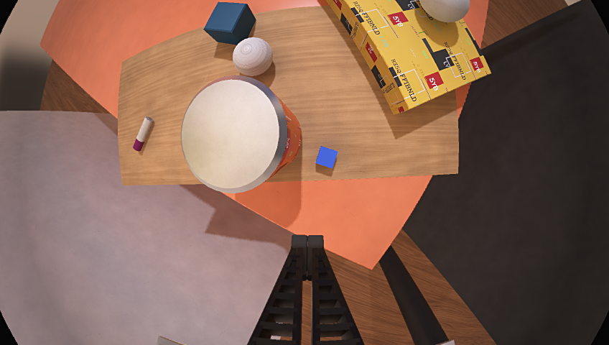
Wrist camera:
deeper of the box seen at (411, 49) and the spot at (363, 95) = the spot at (363, 95)
d(the block seen at (326, 157), the battery seen at (143, 134)) = 24.7 cm
the can seen at (238, 134) z distance from camera = 11.5 cm
range to the block seen at (326, 157) = 20.5 cm
spatial distance the cube seen at (230, 22) to the box seen at (411, 49) = 18.5 cm
dist the ball seen at (252, 56) to the can seen at (238, 134) = 10.7 cm
